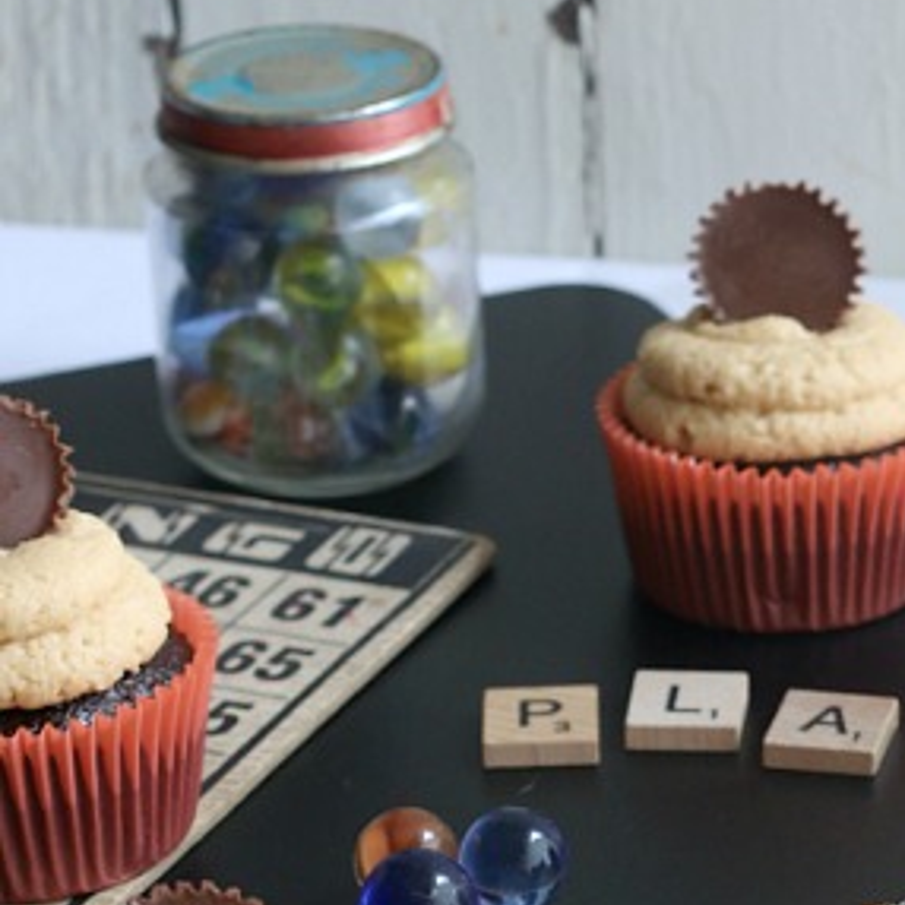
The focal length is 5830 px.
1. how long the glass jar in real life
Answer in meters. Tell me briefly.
Around 0.086m long.
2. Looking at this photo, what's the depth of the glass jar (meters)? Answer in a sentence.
Its depth is about 1.053m.
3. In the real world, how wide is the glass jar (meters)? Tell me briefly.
About 0.058m.
